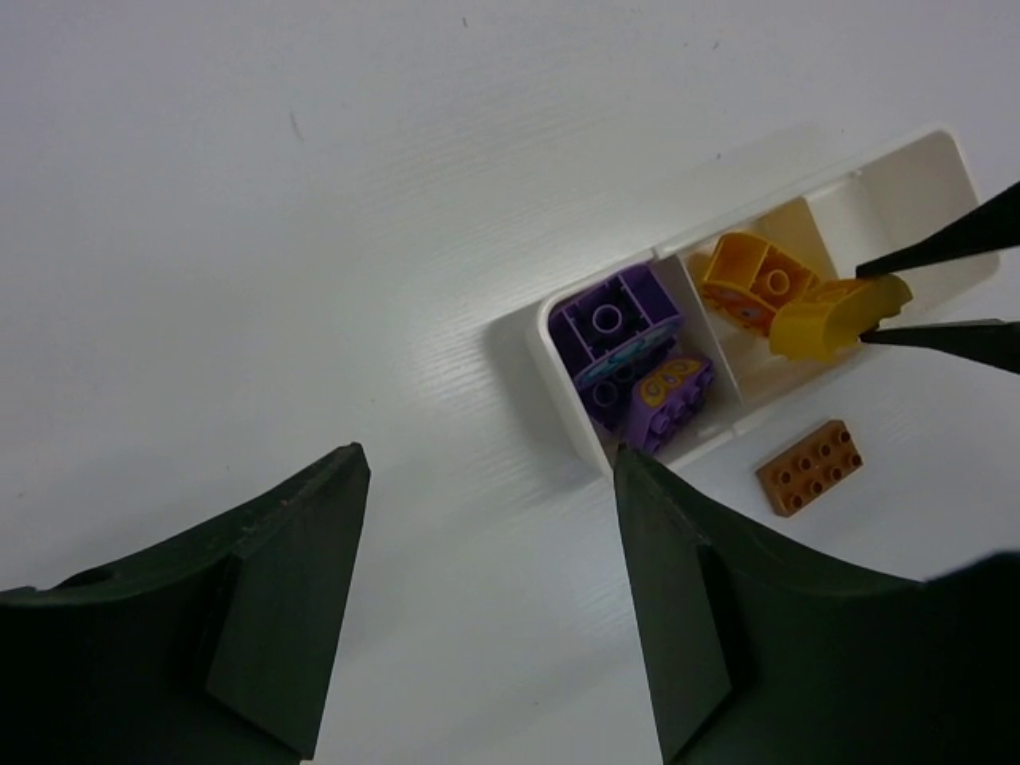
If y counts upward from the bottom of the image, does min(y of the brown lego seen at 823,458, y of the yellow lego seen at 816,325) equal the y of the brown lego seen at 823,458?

yes

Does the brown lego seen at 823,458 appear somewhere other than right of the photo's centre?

no

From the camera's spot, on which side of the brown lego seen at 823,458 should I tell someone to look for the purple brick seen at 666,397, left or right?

left

